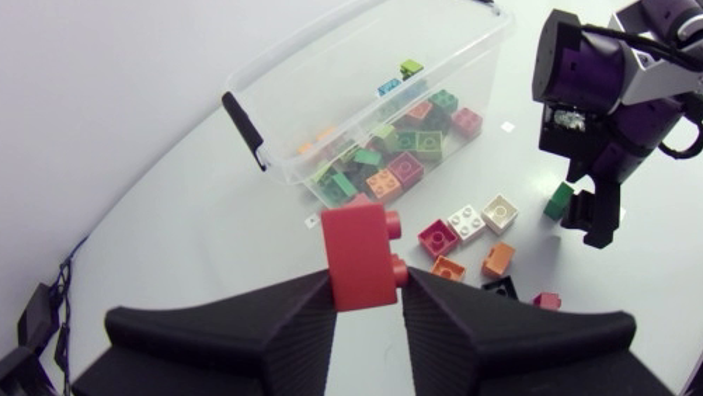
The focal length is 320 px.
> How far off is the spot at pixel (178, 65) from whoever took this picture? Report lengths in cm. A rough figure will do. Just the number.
51
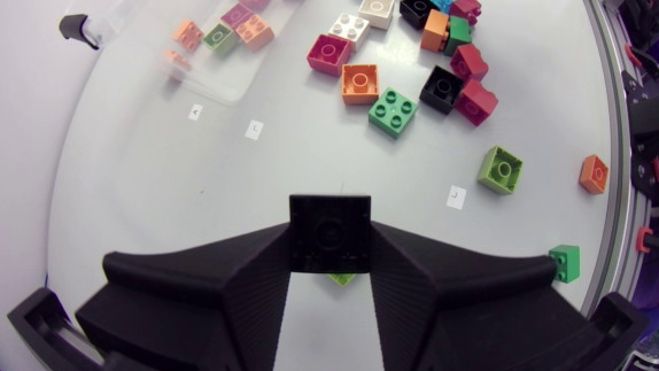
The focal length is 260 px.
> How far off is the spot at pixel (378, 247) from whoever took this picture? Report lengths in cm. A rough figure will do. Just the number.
9
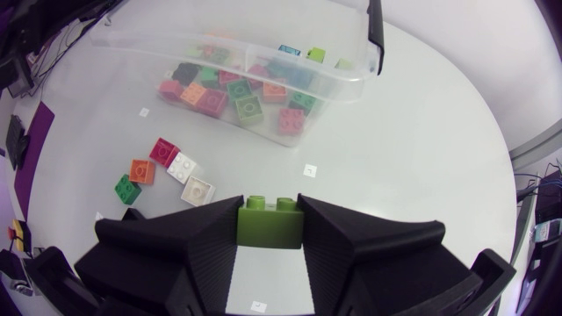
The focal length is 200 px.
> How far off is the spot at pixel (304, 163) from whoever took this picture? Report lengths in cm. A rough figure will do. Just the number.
26
